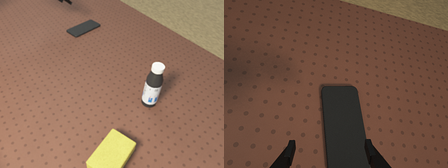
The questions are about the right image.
* **the phone @ (343, 127) distance from lens:** 10.6in
* **Euclidean the point at (311, 66)–the phone @ (343, 127):** 5.2in
* **the point at (348, 165) to the point at (381, 5) straight line:** 86.1in
* **estimated depth of the point at (234, 29):** 12.1in
* **more distant: the point at (381, 5) or the point at (383, 132):** the point at (381, 5)
* **the point at (383, 94) or the point at (237, 56) nearer camera:** the point at (237, 56)
* **the point at (348, 165) vs the point at (311, 66) farther:** the point at (311, 66)
* **distance from the point at (237, 56) to the point at (383, 132):** 11.7in
